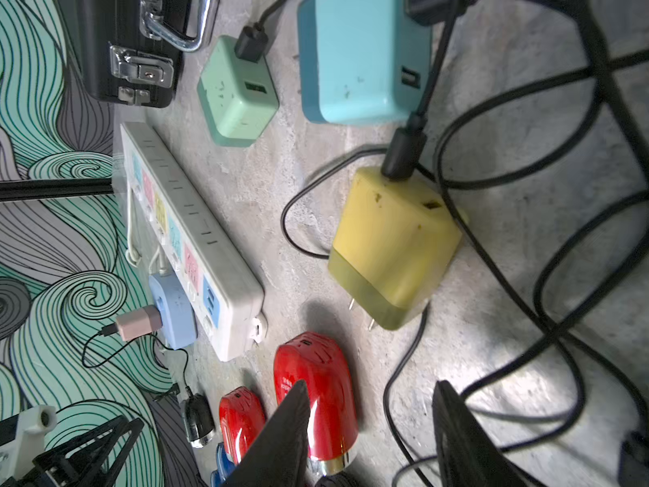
- Q: fingertip offset to the yellow adapter @ x=398, y=235 in gripper frame?
A. 0.010 m to the right, 0.048 m up and 0.021 m forward B. 0.010 m to the right, 0.048 m down and 0.021 m forward
- A.
- Q: fingertip offset to the black case @ x=101, y=24 in gripper frame?
A. 0.195 m to the left, 0.130 m down and 0.179 m forward B. 0.195 m to the right, 0.130 m down and 0.179 m forward C. 0.195 m to the right, 0.130 m up and 0.179 m forward D. 0.195 m to the left, 0.130 m up and 0.179 m forward
- D.
- Along the gripper's pointing direction, would the white power strip @ x=222, y=288 lie beyond a 0.2 m advance?
A. No B. Yes
- A.
- what's the side-to-side gap from the fingers to the white power strip @ x=222, y=288
A. 0.112 m to the left B. 0.112 m to the right
- A.
